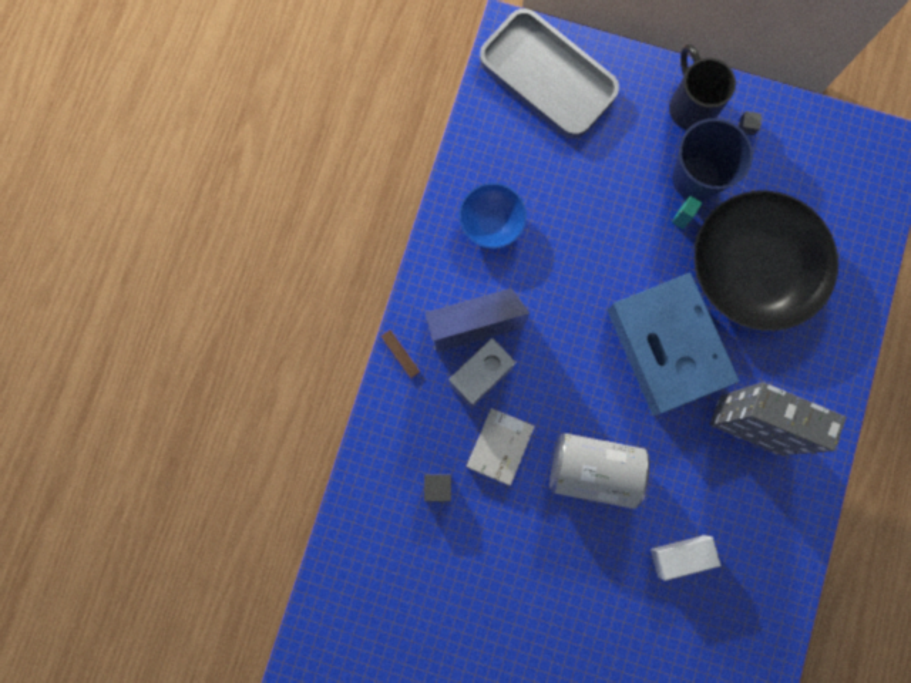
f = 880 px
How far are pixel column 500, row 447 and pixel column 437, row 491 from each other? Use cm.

9.7

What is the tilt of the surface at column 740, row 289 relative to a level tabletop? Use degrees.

2

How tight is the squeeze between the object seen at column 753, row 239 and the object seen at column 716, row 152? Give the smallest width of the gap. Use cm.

1.2

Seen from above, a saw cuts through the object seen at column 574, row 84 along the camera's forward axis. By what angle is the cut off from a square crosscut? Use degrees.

41

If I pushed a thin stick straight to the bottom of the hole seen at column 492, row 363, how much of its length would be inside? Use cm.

2.6

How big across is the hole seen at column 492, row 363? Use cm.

2.1

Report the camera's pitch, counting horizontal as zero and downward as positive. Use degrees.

81

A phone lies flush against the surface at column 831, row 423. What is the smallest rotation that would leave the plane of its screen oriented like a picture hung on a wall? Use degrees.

90

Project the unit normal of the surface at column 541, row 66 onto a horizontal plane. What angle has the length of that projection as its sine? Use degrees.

0

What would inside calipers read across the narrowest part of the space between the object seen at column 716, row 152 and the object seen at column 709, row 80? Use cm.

2.2

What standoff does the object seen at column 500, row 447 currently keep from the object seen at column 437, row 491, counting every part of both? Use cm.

2.2

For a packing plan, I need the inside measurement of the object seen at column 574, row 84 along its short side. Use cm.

9.1

